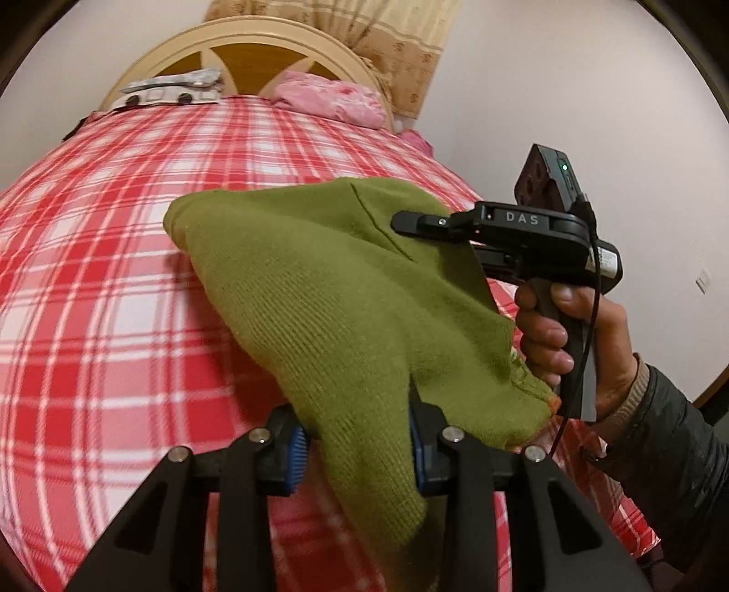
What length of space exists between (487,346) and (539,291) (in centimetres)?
6.8

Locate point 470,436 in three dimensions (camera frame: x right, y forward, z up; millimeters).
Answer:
(36, 75, -39)

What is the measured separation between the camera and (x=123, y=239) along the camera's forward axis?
22.3 centimetres

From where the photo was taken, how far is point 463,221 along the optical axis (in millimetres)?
163

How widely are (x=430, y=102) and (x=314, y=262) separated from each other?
2.123 meters

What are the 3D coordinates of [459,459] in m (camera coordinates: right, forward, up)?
(0.029, 0.066, -0.041)

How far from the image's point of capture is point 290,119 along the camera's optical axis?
0.835 metres

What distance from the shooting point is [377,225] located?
188 millimetres

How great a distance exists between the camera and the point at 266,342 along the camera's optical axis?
10.0 cm

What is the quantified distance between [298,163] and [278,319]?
508 millimetres

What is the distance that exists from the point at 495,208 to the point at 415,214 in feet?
0.194

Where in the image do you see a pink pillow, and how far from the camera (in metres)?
(328, 98), 1.030 metres

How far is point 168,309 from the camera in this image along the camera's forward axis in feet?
0.633

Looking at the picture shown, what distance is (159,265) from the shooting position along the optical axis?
8.65 inches

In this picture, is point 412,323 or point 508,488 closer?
point 508,488

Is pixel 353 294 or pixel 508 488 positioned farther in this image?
pixel 353 294

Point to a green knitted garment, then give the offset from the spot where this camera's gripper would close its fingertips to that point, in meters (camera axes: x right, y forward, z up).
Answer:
[328,292], offset (-0.010, -0.026, 0.042)

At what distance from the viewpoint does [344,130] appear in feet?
3.082
